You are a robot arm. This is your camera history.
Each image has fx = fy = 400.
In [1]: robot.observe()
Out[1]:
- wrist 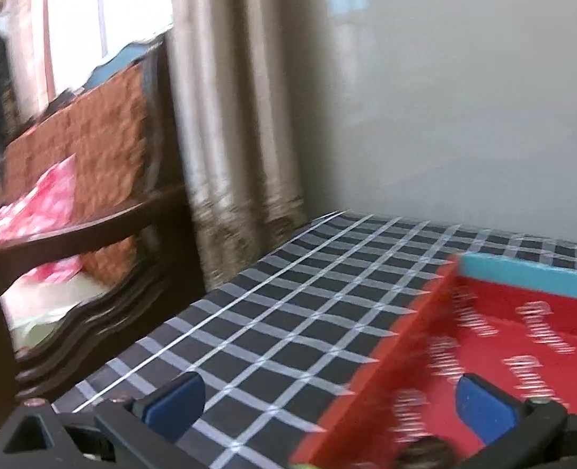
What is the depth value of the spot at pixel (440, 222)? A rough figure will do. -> The camera is 58 cm from the spot at pixel (440, 222).
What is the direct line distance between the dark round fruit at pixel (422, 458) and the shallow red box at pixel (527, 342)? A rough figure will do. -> Roughly 16 cm.
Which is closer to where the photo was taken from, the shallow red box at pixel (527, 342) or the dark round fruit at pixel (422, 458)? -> the dark round fruit
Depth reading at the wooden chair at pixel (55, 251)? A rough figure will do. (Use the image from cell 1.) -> It's 53 cm away.
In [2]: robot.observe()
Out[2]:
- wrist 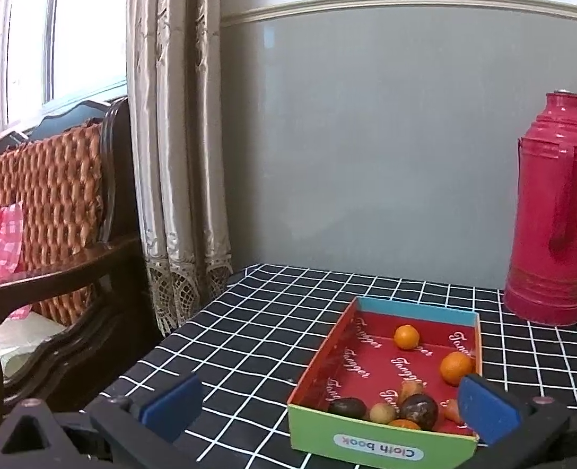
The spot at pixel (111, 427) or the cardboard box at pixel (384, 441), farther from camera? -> The cardboard box at pixel (384, 441) lies farther out.
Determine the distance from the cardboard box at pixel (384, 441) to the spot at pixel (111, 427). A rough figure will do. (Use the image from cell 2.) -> About 27 cm.
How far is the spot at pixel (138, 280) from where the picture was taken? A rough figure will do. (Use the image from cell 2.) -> Maybe 85 cm.
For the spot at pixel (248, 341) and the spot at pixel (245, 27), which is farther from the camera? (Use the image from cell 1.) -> The spot at pixel (245, 27) is deeper.
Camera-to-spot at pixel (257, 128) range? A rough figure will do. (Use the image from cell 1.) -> Approximately 62 cm.
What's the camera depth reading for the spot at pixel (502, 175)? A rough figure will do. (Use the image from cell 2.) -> Looks like 62 cm.
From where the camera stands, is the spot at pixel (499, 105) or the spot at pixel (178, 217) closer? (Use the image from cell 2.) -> The spot at pixel (499, 105) is closer to the camera.
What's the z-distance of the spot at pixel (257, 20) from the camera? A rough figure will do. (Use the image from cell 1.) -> About 56 cm from the camera.
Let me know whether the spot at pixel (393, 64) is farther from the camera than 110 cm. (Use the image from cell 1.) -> Nope
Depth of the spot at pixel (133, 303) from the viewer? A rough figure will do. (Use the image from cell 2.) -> Roughly 84 cm.
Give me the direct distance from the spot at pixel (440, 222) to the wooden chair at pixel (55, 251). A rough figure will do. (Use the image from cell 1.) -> Just about 59 cm.
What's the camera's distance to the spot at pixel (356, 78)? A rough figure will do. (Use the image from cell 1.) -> 59 cm.
